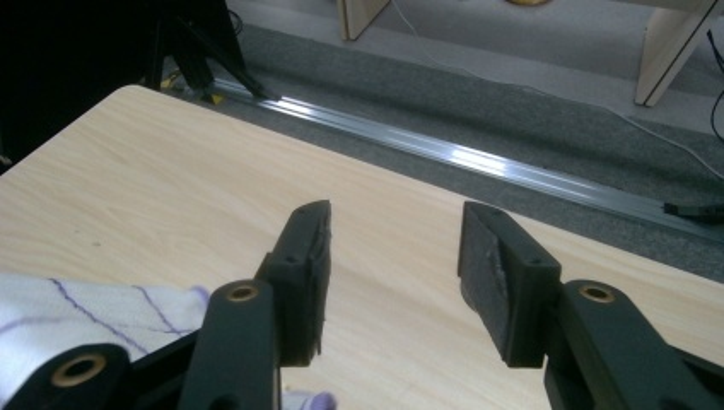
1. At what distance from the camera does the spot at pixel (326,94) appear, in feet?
4.7 feet
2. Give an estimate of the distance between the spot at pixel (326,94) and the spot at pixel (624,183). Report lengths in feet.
3.4 feet
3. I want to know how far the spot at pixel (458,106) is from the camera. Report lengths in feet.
4.4 feet
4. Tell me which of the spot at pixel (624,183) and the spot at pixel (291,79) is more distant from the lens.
the spot at pixel (291,79)
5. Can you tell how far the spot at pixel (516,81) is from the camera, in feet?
4.6 feet
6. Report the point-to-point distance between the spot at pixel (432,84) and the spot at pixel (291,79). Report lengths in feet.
1.9 feet
